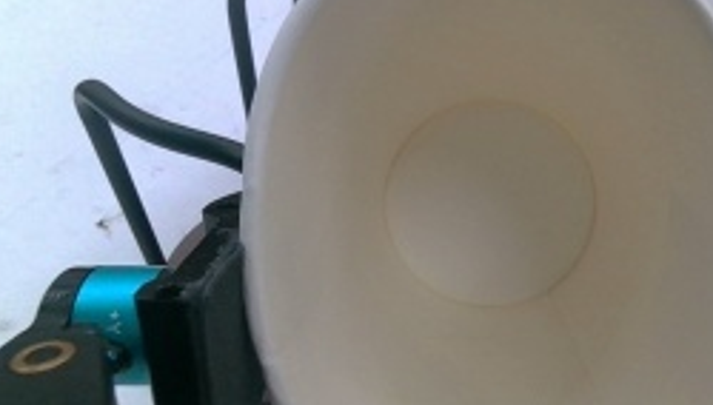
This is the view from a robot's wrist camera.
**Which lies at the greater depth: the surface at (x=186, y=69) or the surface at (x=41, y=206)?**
surface at (x=186, y=69)

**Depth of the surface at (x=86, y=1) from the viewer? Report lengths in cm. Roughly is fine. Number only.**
44

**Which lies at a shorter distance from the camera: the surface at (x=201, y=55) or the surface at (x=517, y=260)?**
surface at (x=517, y=260)

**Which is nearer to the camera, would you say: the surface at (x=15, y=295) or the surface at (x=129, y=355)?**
surface at (x=129, y=355)

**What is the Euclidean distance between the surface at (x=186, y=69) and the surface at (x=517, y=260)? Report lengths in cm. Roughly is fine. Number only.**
29

